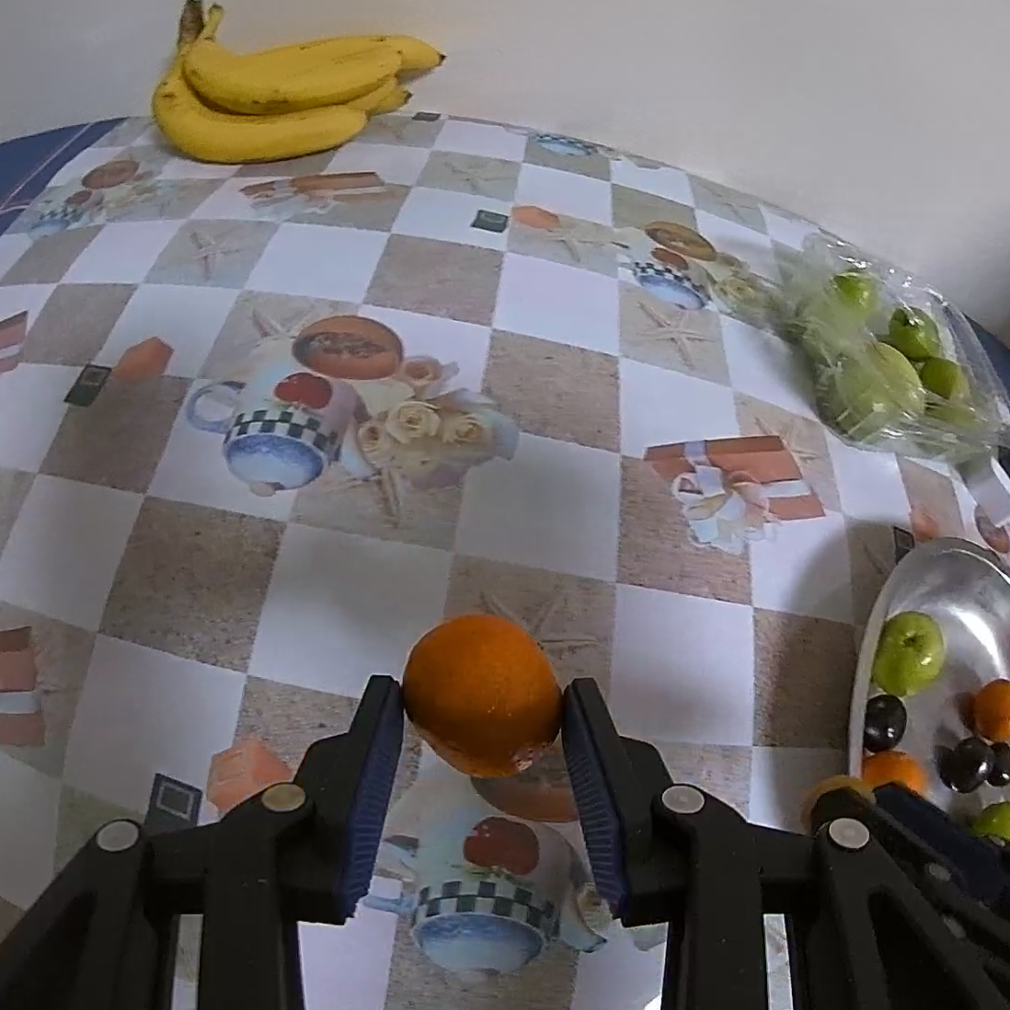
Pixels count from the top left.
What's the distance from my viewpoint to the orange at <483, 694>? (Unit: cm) 10.9 centimetres
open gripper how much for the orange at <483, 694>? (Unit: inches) 1.4 inches
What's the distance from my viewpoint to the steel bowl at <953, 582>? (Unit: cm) 23.1 centimetres
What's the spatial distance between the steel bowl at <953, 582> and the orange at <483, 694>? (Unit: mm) 292 millimetres
